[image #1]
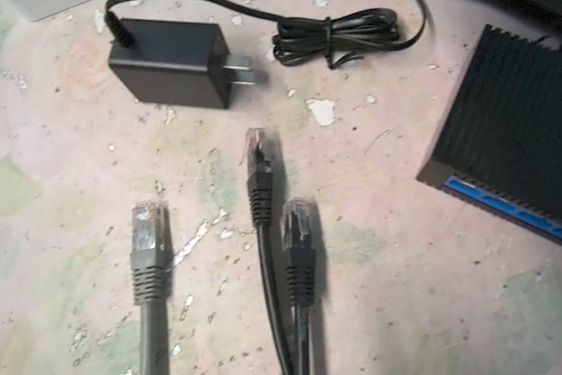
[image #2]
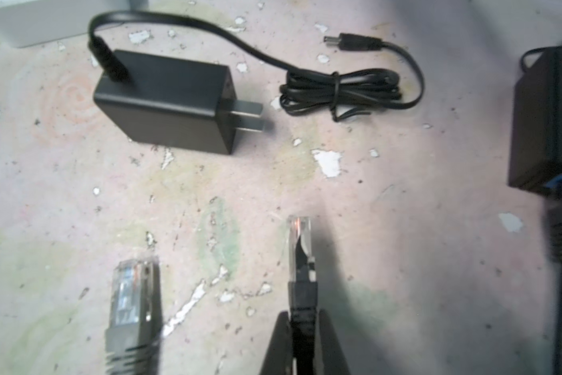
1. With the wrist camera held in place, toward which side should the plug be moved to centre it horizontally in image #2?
right
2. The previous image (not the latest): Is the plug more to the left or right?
left
